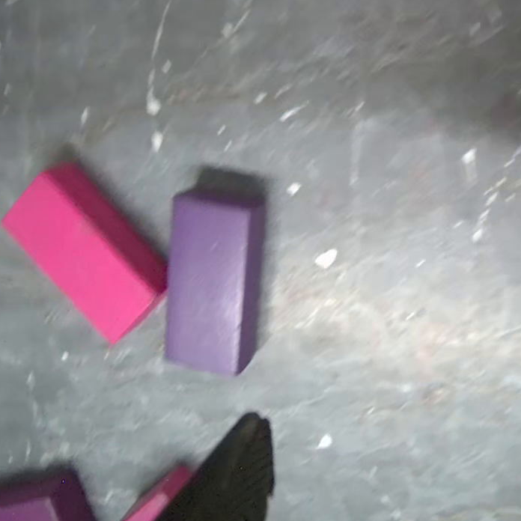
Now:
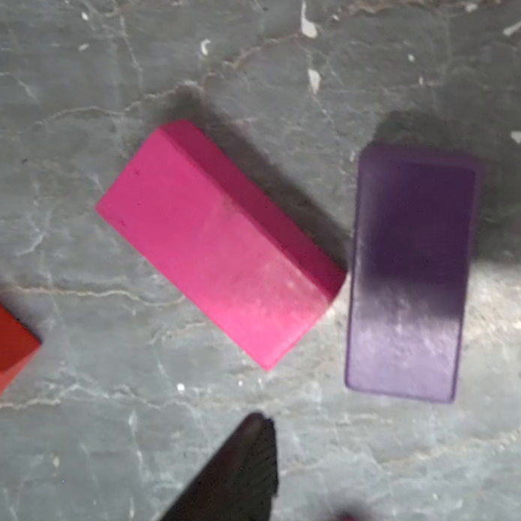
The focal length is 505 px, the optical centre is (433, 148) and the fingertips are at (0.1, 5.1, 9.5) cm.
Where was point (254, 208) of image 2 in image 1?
[108, 229]
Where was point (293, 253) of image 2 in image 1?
[133, 263]
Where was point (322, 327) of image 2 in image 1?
[157, 318]
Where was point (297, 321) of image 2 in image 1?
[135, 312]
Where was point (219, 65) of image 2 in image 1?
[94, 128]
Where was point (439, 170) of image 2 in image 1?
[223, 211]
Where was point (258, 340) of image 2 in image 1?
[109, 325]
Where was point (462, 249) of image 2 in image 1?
[240, 267]
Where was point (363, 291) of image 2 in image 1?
[176, 293]
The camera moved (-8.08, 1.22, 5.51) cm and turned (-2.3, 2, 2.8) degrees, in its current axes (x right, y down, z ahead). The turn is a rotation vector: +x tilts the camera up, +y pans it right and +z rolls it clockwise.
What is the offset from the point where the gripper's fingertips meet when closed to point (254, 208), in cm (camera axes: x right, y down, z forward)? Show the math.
Match in image 1: (108, 229)
Lens distortion: small
Without the rotation = (108, 229) rotated by (2.3, -2, -2.8) degrees = (89, 226)
Parallax in x = 89 - 254 = -165 px
Pixels from centre = 89 - 433 = -344 px
Depth = (focal length * move right - pixels from centre * move ahead) / parallax = (505 * (-8.08) - (-344) * 5.51) / (-165) = (-4080.4 - (-1895.44)) / (-165) = -2184.96 / (-165) = 13.2 cm
Right of the camera = (x - centre x) * depth / focal length = (254 - 433) * 13.2 / 505 = -4.7 cm
Down from the camera = (y - centre y) * depth / focal length = (208 - 148) * 13.2 / 505 = 1.6 cm
From the fingertips = (right, down, depth) - fingertips = (-4.7, 1.6, 13.2) - (0.1, 5.1, 9.5) = (-4.8, -3.5, 3.7) cm
Is that point where the fingertips would close? no
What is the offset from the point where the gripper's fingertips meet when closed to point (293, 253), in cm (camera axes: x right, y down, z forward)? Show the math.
Match in image 1: (133, 263)
Lens distortion: small
Without the rotation = (133, 263) rotated by (2.3, -2, -2.8) degrees = (117, 259)
Parallax in x = 117 - 293 = -176 px
Pixels from centre = 117 - 433 = -316 px
Depth = (focal length * move right - pixels from centre * move ahead) / parallax = (505 * (-8.08) - (-316) * 5.51) / (-176) = (-4080.4 - (-1741.16)) / (-176) = -2339.24 / (-176) = 13.3 cm
Right of the camera ~ -3.7 cm
Down from the camera ~ 2.6 cm
From the fingertips = (right, down, depth) - fingertips = (-3.7, 2.6, 13.3) - (0.1, 5.1, 9.5) = (-3.8, -2.5, 3.8) cm
Is that point where the fingertips would close? no
